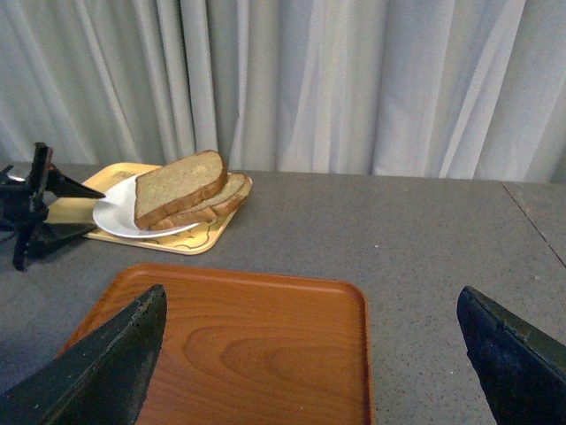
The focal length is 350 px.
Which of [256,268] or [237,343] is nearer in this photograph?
[237,343]

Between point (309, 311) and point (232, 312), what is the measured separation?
0.089 metres

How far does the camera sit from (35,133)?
75.8 cm

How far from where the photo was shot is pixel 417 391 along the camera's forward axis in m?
0.327

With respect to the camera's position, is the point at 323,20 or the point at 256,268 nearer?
the point at 256,268

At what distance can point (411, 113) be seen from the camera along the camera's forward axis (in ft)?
1.915

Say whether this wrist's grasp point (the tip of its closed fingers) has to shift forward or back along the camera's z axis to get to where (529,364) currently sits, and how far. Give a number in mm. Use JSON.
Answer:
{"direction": "back", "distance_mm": 27}

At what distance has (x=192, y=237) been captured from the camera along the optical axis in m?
0.528

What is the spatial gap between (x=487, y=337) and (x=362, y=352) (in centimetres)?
29.7

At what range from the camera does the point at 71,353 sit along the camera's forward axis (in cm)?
7.1

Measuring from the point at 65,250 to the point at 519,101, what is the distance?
73.8 cm

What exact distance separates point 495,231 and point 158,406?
19.98 inches

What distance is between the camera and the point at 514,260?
47.6 cm

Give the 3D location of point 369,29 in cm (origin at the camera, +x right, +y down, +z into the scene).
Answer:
(13.6, -29.6, 55.3)

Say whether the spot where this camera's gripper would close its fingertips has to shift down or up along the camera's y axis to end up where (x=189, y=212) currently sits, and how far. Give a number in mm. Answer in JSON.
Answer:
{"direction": "up", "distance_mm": 28}

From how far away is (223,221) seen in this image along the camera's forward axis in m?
0.558

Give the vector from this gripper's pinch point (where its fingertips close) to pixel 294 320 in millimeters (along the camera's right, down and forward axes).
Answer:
(4, 93, 295)

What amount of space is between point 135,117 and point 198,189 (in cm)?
32.0

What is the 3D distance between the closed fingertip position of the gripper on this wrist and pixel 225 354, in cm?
29.4

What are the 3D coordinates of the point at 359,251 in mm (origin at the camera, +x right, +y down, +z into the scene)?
(108, 48, 498)

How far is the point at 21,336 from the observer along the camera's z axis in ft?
1.272

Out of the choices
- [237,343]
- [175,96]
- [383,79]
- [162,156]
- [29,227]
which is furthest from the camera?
[162,156]

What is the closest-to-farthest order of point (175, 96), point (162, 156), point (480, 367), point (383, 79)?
point (480, 367), point (383, 79), point (175, 96), point (162, 156)

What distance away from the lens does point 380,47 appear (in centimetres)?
56.2

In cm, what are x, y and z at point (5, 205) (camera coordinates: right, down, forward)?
(-35.1, -1.4, 44.1)

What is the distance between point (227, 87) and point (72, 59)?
30.3 cm

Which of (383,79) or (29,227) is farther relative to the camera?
(383,79)
